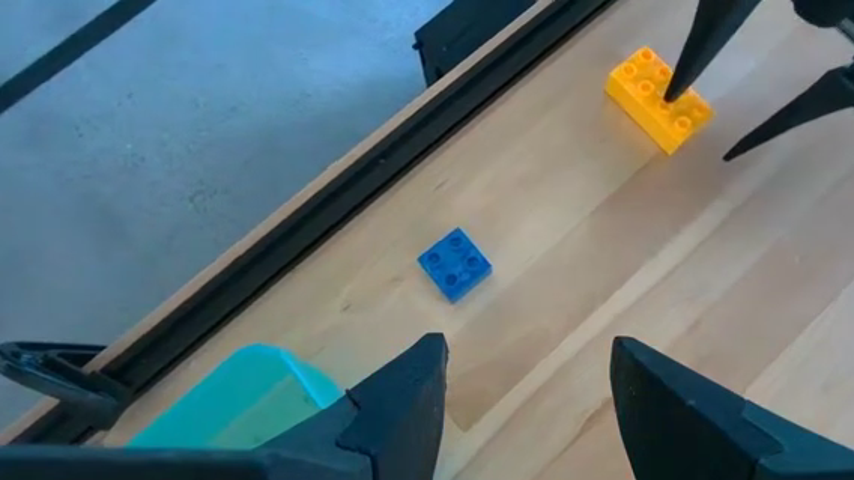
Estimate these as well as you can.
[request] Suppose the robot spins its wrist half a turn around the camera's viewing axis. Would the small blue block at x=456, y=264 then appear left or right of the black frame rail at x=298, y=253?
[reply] left
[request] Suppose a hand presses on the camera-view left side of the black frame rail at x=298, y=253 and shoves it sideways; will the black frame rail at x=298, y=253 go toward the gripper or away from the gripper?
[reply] toward the gripper
